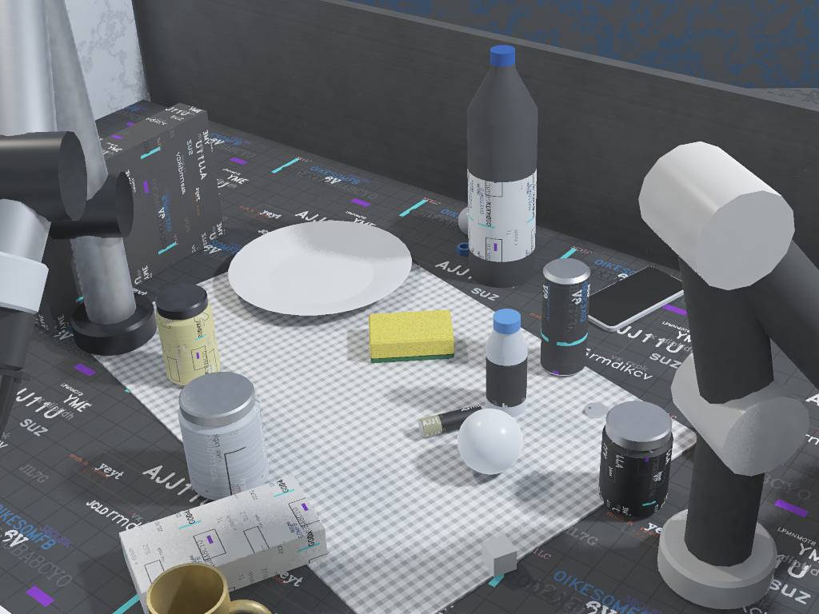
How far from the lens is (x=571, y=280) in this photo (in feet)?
4.152

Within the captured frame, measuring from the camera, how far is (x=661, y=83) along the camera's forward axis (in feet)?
4.769

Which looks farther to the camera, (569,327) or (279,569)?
(569,327)

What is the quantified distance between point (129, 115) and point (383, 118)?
52.8 centimetres

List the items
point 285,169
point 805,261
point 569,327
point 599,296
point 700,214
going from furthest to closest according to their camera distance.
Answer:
point 285,169, point 599,296, point 569,327, point 805,261, point 700,214

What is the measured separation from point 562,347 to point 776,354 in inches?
10.47

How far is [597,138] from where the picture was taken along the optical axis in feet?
5.097

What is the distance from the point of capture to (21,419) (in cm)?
131.6

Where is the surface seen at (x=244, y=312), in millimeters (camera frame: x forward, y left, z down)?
(1482, 213, 7)

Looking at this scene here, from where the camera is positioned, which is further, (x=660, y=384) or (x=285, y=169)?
(x=285, y=169)

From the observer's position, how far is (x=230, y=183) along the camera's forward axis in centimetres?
180.2

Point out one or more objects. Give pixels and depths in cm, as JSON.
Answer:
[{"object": "phone", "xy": [633, 298], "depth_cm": 146.3}, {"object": "jar", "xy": [186, 332], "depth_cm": 130.3}]

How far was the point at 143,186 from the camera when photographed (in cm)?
150.7

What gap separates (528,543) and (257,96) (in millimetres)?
1089

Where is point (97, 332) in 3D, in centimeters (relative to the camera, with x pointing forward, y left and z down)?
(139.3, 37.9, 3.1)

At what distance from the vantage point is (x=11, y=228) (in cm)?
95.7

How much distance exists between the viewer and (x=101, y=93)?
202.6cm

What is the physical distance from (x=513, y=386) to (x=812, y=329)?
430 millimetres
